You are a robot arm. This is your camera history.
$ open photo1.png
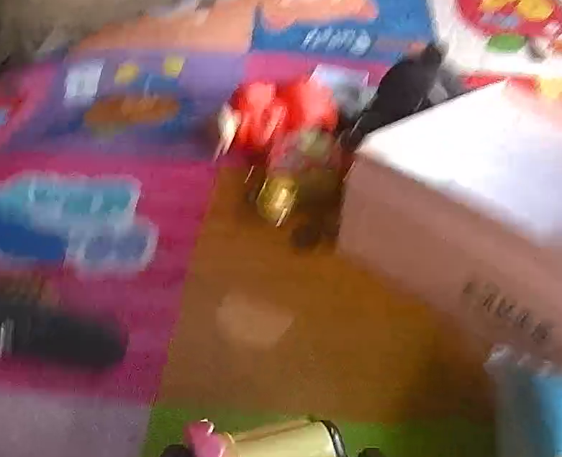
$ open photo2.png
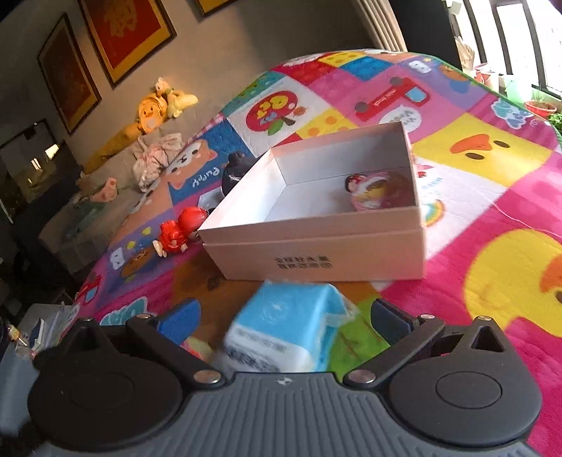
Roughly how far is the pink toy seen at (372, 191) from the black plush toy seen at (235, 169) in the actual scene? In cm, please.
Approximately 21.6 centimeters
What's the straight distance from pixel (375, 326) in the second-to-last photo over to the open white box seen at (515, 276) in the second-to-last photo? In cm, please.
Approximately 7.2 centimeters
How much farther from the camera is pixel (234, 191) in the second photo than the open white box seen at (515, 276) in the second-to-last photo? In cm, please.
7.2 centimeters
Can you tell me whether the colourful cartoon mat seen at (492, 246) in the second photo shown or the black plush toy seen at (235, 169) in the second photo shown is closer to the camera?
The colourful cartoon mat
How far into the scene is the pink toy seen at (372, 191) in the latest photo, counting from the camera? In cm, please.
Approximately 21.9 centimeters
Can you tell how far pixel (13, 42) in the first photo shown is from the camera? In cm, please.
Approximately 124.0 centimeters
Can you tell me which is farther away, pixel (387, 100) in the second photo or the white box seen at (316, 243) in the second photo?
Pixel (387, 100) in the second photo
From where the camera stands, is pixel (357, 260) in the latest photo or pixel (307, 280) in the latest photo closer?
Pixel (357, 260) in the latest photo
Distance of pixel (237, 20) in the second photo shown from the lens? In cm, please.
Approximately 106.4 centimeters
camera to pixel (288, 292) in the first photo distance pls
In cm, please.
Approximately 26.7 centimeters
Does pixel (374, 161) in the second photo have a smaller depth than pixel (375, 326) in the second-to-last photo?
No
